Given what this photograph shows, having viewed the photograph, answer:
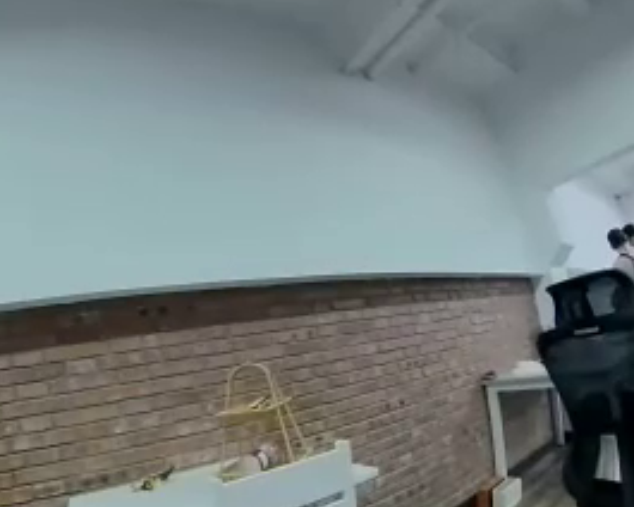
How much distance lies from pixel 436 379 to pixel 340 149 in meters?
1.329

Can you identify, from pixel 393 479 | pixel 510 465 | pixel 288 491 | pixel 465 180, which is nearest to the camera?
pixel 288 491

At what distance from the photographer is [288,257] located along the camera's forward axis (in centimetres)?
155.2

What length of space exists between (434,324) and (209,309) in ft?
4.490

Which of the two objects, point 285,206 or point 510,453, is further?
point 510,453

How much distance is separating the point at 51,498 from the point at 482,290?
2.776 m

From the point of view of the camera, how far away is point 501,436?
2.180m

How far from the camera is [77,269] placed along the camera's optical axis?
3.404 ft

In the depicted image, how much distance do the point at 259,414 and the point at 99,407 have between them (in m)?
0.614

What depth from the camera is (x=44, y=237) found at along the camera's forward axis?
1.012 meters

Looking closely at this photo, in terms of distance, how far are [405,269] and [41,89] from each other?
185.3cm

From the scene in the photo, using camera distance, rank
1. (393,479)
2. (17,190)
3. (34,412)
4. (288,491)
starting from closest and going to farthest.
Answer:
1. (288,491)
2. (34,412)
3. (17,190)
4. (393,479)

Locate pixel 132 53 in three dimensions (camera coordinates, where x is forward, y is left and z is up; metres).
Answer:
(1.562, 0.766, 0.987)

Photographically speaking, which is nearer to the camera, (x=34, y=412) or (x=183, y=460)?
(x=34, y=412)

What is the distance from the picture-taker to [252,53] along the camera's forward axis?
6.576ft

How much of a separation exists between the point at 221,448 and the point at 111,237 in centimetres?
88.4

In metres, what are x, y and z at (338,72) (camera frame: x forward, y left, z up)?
(2.379, -0.173, 1.119)

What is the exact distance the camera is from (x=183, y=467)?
3.518ft

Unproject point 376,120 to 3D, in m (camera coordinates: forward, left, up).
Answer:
(2.374, -0.377, 0.803)

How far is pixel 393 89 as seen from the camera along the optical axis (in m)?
2.688

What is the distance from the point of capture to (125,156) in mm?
1315

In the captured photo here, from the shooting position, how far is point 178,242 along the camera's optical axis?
1.290 m
